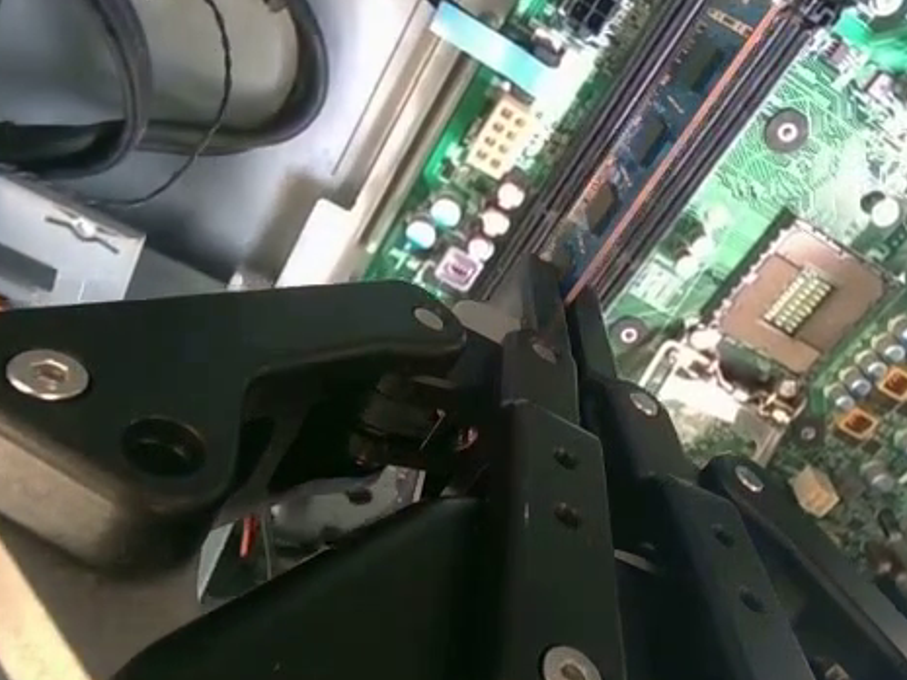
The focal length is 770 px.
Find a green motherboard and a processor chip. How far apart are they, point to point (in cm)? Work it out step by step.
Green motherboard: pixel (886, 301), depth ~ 23.4 cm
Processor chip: pixel (808, 291), depth ~ 23.2 cm
Offset in the image plane ~ 2.5 cm
Depth offset = 23.4 - 23.2 = 0.2 cm
Distance = sqrt(offset in the image plane**2 + depth offset**2) = sqrt(2.5**2 + 0.2**2) = 2.5 cm
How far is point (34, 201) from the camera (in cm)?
17.4
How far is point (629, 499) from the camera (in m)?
0.102
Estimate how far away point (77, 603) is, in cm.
6.3
